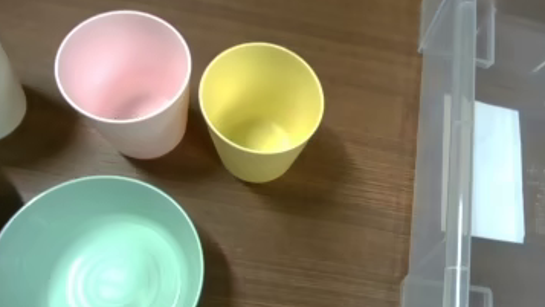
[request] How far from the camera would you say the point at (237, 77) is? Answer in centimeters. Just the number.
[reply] 34.2
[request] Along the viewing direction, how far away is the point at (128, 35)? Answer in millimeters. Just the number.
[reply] 340
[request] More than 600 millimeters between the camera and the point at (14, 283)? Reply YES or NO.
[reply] NO.
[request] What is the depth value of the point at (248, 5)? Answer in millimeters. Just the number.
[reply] 439
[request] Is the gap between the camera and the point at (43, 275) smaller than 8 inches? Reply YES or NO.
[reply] NO.
